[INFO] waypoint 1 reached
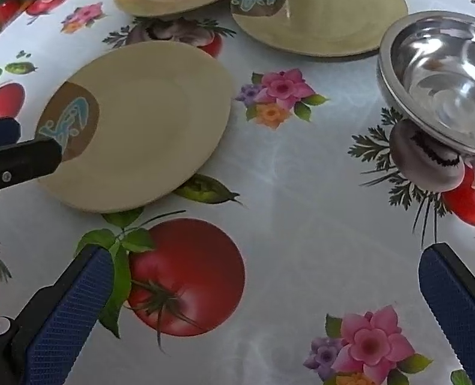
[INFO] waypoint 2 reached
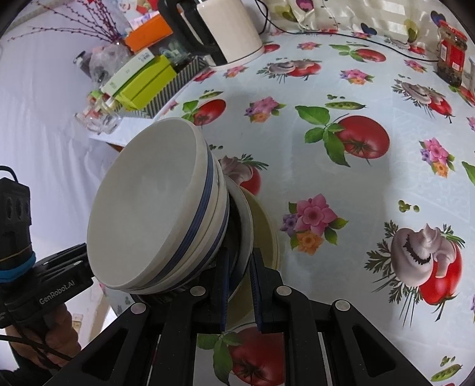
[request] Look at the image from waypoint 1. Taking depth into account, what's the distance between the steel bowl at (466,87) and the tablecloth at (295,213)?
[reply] 163 mm
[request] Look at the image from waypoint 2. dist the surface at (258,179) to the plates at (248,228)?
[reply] 100 mm
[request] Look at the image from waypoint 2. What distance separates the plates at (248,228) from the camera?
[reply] 117 mm
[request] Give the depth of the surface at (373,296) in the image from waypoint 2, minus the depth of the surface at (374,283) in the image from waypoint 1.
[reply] -68 mm
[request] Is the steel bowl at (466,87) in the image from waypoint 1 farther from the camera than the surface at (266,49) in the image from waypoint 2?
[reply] Nope
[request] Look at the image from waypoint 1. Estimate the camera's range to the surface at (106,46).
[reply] 304 mm
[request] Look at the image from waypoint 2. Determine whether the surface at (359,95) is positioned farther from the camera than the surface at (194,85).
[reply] Nope
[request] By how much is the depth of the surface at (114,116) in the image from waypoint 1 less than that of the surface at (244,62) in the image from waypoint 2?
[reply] 99 mm
